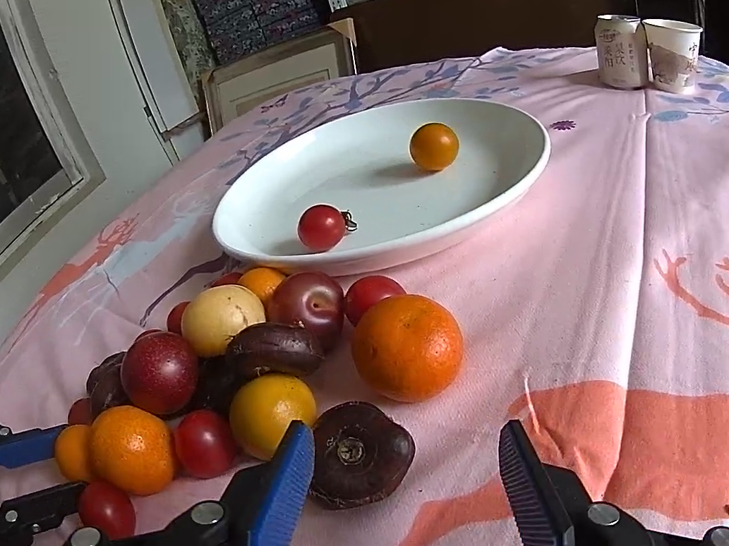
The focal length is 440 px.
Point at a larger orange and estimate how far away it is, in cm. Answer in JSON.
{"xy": [406, 344], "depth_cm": 16.7}
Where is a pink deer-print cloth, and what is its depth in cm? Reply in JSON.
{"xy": [705, 319], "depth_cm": 17.1}
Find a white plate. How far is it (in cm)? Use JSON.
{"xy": [352, 163], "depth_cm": 37.8}
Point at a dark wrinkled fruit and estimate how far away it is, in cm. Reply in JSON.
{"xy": [363, 456], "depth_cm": 15.0}
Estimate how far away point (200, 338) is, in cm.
18.8
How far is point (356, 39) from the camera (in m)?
1.176
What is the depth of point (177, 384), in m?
0.175
